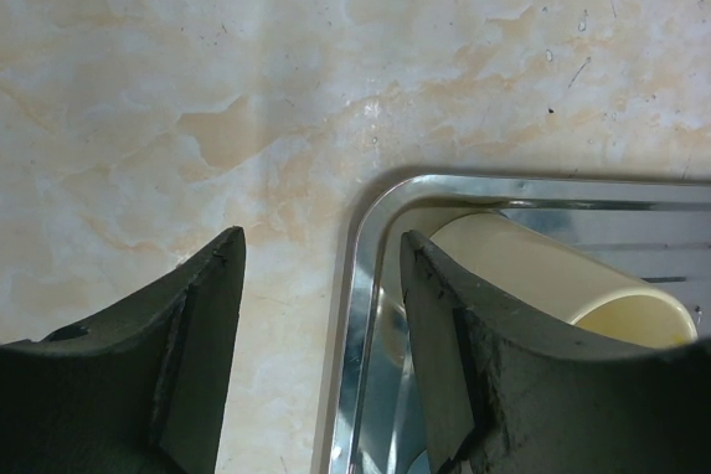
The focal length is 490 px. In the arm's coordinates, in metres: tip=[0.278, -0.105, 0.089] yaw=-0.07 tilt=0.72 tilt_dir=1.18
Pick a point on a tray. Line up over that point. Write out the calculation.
Tray: at (351, 317)
Spot straight below the gripper: (280, 192)
Gap right in the image ≈ 0.034 m
Gap up in the image ≈ -0.065 m
Image right, in the arm's axes = (cos(yaw), sin(yaw)) = (cos(-0.07), sin(-0.07)) = (0.998, -0.070)
Image up, in the arm's axes = (-sin(yaw), cos(yaw)) = (0.070, 0.998)
Move = gap right · image right + gap up · image up = 0.034 · (0.998, -0.070) + (-0.065) · (0.070, 0.998) = (0.029, -0.067) m
Target = tip + move = (0.278, -0.105) + (0.029, -0.067) = (0.307, -0.172) m
Distance to move = √(0.029² + (-0.067)²) = 0.073 m
Lined up before the move (within 0.02 m)? 0.073 ≥ 0.02, so no
